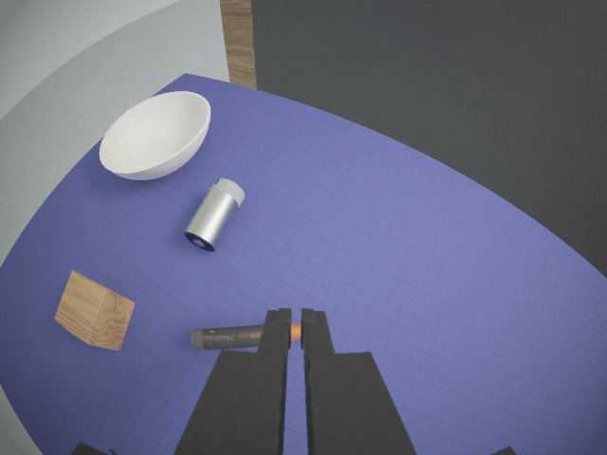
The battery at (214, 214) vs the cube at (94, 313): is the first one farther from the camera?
Yes

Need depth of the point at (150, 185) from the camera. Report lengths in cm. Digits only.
26.7

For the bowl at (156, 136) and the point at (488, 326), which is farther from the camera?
bowl at (156, 136)

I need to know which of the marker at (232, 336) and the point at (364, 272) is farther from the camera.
point at (364, 272)

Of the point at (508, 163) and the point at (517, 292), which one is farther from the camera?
point at (508, 163)

